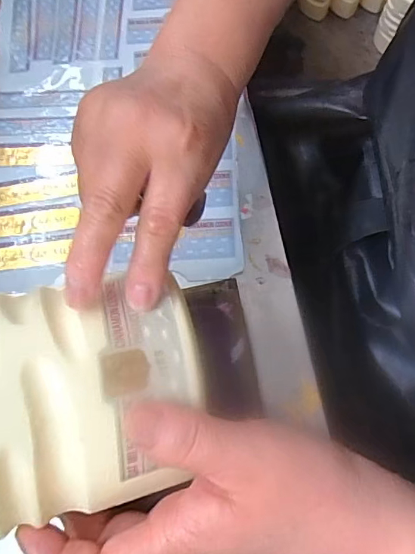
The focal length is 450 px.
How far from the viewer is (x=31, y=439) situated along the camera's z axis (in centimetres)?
21.6

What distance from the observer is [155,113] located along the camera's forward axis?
0.208 m

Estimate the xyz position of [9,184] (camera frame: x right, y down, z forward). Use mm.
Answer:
(-163, -81, 394)

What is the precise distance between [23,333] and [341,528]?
0.536 ft

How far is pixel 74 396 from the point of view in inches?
8.64

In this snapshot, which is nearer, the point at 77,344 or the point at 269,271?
the point at 77,344

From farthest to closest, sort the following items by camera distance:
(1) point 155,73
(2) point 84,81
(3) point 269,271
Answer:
(2) point 84,81
(3) point 269,271
(1) point 155,73

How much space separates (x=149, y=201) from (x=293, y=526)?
0.152 m

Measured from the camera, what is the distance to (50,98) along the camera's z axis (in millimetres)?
411

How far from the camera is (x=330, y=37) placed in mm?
1005

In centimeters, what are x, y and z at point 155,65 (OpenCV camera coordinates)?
(-3.0, -12.3, 25.0)

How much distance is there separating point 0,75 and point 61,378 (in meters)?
0.336

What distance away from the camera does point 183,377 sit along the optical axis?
229 mm

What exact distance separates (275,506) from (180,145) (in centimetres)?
16.0

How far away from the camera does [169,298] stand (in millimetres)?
241

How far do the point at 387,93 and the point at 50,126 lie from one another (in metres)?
0.292

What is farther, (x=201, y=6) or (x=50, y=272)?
(x=50, y=272)

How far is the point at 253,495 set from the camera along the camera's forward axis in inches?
8.28

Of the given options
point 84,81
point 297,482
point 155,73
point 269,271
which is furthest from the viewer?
point 84,81

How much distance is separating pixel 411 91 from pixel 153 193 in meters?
0.140

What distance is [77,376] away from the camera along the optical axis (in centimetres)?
22.1

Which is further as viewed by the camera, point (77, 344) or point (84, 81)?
point (84, 81)

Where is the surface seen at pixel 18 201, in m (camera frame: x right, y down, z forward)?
(-0.154, -0.066, 0.391)
